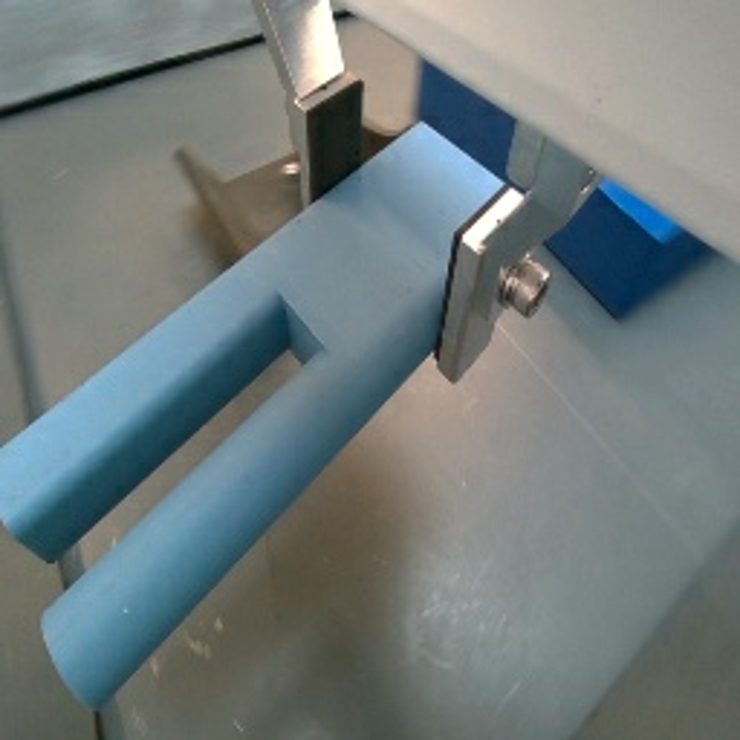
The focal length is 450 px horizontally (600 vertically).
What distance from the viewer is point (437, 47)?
7.0 cm

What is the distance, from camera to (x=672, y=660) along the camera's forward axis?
0.586 feet

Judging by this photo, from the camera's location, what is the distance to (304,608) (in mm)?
199

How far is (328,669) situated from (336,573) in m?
0.03

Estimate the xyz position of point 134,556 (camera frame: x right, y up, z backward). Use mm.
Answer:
(-48, -29, -95)

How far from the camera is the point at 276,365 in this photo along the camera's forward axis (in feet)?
0.87

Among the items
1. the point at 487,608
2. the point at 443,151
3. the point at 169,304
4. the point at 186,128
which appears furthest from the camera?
the point at 186,128

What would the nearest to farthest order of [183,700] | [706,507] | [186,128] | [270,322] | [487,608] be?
[270,322], [183,700], [487,608], [706,507], [186,128]

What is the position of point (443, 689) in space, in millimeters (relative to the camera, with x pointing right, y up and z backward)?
(34, -98, -185)

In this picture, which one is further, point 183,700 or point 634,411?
point 634,411

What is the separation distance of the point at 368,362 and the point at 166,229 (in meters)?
0.26

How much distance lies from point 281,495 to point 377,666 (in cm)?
11.0

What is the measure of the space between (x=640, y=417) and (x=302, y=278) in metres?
0.22

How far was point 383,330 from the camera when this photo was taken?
0.12 meters

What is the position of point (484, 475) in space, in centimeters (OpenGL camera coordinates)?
(6.3, -4.0, -23.3)

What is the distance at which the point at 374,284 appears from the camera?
0.13m

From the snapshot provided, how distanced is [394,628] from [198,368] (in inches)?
5.11

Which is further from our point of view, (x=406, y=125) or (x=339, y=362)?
(x=406, y=125)

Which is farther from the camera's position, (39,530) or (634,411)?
(634,411)

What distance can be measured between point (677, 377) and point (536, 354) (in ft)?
0.28

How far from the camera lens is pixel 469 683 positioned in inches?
7.33

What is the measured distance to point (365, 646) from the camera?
192 mm

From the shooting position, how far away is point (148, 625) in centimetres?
9.4
